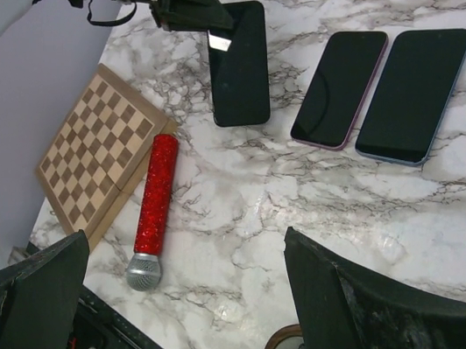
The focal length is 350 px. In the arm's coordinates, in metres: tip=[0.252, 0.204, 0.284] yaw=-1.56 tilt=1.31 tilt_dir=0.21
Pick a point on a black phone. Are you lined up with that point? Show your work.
Black phone: pixel (238, 49)
Spot straight below the gripper: (348, 288)
Error right in the image ~ -0.059 m
Error up in the image ~ 0.279 m
Image right, in the arm's axes = (cos(yaw), sin(yaw)) = (cos(-1.56), sin(-1.56)) = (0.011, -1.000)
Image up, in the arm's axes = (-sin(yaw), cos(yaw)) = (1.000, 0.011)
Move = error right * image right + error up * image up = -0.059 * (0.011, -1.000) + 0.279 * (1.000, 0.011) = (0.278, 0.062) m
Goal = tip + move = (0.252, 0.204) + (0.278, 0.062) = (0.530, 0.266) m
Length of the move = sqrt(0.278**2 + 0.062**2) = 0.285 m
Lined up (within 0.02 m)? 0.285 >= 0.02, so no
